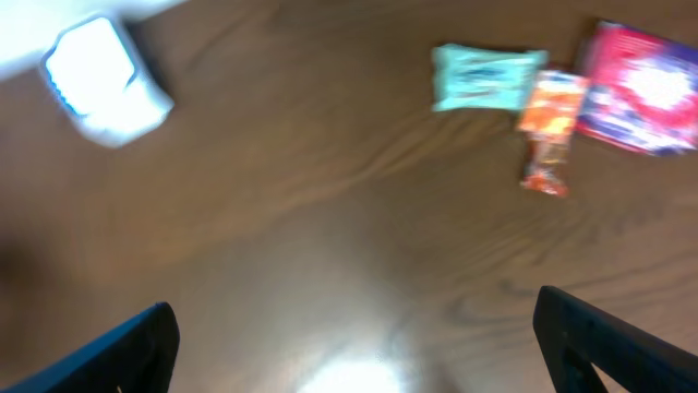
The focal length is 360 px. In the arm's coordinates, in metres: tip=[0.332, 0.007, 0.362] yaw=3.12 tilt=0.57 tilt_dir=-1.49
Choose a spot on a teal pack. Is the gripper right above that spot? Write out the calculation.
Teal pack: pixel (485, 78)
Where the gripper would land: (364, 260)
Offset right in the image ≈ 0.152 m
Offset up in the image ≈ 0.228 m
Image right, in the arm's axes = (cos(yaw), sin(yaw)) = (cos(3.12), sin(3.12)) = (-1.000, 0.022)
Image up, in the arm's axes = (-sin(yaw), cos(yaw)) = (-0.022, -1.000)
Move = offset right × image right + offset up × image up = 0.152 × (-1.000, 0.022) + 0.228 × (-0.022, -1.000) = (-0.157, -0.225) m
New position = tip + move = (0.332, 0.007) + (-0.157, -0.225) = (0.175, -0.218) m
Distance to move = √((-0.157)² + (-0.225)²) = 0.274 m
Lined up (within 0.02 m)? 0.274 ≥ 0.02, so no
